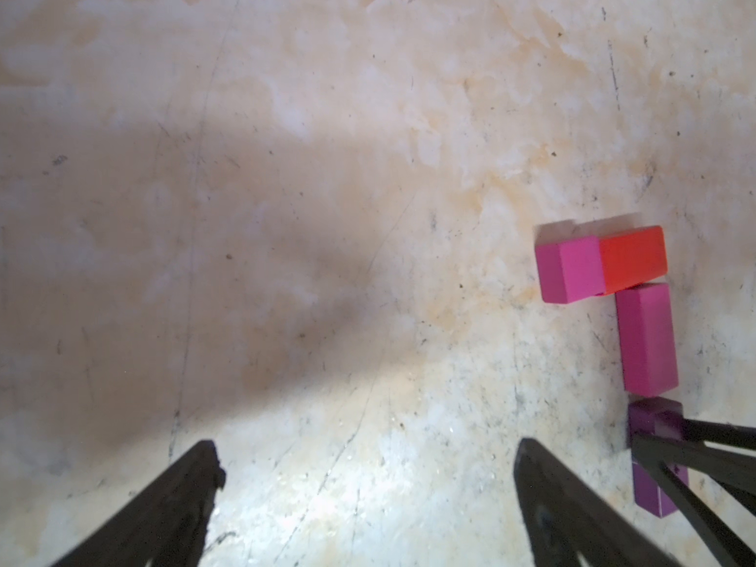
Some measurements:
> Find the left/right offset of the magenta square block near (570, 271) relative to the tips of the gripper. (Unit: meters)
The lateral shift required before the jaws line up with the magenta square block near (570, 271) is 0.107 meters right.
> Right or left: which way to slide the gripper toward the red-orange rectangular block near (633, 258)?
Aligning the TCP with the red-orange rectangular block near (633, 258) requires a shift to the right.
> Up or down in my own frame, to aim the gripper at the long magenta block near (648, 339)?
In gripper coordinates, pointing straight at the long magenta block near (648, 339) requires the gripper to move down.
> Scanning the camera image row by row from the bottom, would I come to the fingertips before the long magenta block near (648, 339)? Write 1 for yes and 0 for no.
1.
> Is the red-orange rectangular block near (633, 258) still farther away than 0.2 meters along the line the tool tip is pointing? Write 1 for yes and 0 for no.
0
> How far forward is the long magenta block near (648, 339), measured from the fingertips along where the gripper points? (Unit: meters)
Projected onto the approach axis, the distance from the fingertips to the long magenta block near (648, 339) comes to 0.092 meters.
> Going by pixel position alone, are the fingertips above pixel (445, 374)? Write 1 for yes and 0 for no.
0.
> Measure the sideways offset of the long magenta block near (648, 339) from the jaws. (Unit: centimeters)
The horizontal offset in the image from the tool tip to the long magenta block near (648, 339) is 16.8 centimeters right.
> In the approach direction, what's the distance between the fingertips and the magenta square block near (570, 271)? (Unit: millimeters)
The approach depth from the fingertips to the magenta square block near (570, 271) is about 88 millimeters.
